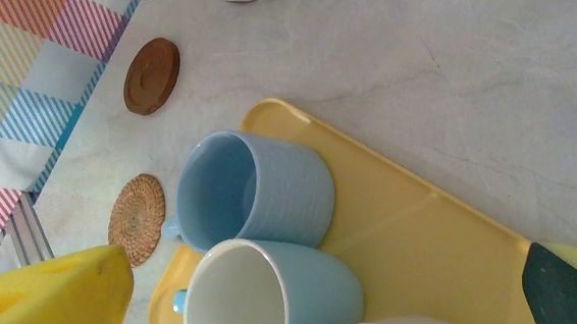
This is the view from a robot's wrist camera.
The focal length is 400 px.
> If the yellow tray at (426, 255) is your reference, is the blue cup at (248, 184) up or down in this image?
Up.
> If the robot picked up the blue cup, which horizontal direction would it need to carry it to reach the wicker coaster at (139, 209)?
Left.
> From the camera's view, is my hand to the left of the yellow tray at (426, 255)? Yes or no?
Yes.
> Does the yellow tray at (426, 255) have to move farther from or closer to the camera to get to the wicker coaster at (139, 209)?
Farther.
